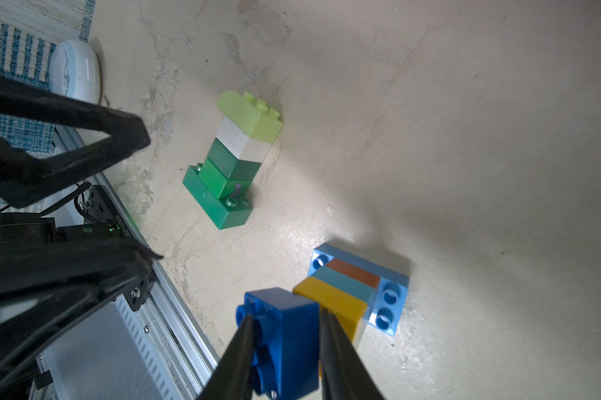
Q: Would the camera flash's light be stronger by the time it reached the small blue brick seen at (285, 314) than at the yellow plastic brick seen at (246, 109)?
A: Yes
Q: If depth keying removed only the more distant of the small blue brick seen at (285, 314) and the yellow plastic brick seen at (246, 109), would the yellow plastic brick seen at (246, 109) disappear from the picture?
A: Yes
